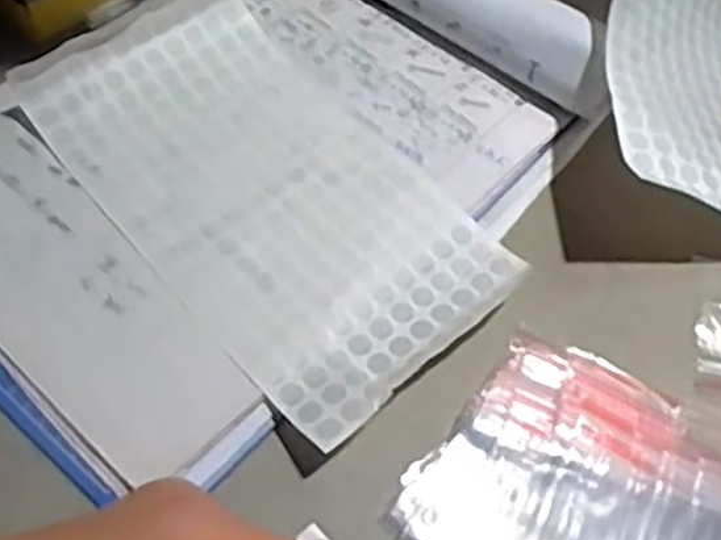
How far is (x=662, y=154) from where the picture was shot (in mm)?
391

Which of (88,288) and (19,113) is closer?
(88,288)

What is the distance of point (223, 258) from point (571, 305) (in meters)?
0.15

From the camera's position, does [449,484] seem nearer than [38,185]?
Yes

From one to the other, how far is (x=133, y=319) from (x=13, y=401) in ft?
0.18

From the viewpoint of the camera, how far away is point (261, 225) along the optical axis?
396 mm

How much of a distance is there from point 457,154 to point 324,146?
0.207ft

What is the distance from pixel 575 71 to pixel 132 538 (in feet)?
0.97

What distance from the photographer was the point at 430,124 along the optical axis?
0.43m

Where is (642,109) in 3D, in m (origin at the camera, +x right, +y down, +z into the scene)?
(0.126, -0.072, 0.403)

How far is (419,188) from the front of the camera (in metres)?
0.41

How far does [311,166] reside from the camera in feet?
1.38

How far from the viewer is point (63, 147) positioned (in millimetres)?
406

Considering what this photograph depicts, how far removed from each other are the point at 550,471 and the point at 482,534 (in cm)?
3.6

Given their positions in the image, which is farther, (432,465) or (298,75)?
(298,75)

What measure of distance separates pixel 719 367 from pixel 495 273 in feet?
0.34

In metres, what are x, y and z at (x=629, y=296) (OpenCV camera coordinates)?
(0.120, 0.012, 0.405)

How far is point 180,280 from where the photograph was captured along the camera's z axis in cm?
38.2

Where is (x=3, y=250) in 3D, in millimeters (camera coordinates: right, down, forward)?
(-152, -8, 380)

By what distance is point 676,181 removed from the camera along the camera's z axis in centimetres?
38.7

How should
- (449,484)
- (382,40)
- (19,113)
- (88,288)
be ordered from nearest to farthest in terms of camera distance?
(449,484), (88,288), (19,113), (382,40)

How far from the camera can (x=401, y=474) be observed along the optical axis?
34.7cm

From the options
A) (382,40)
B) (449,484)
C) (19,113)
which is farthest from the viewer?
(382,40)
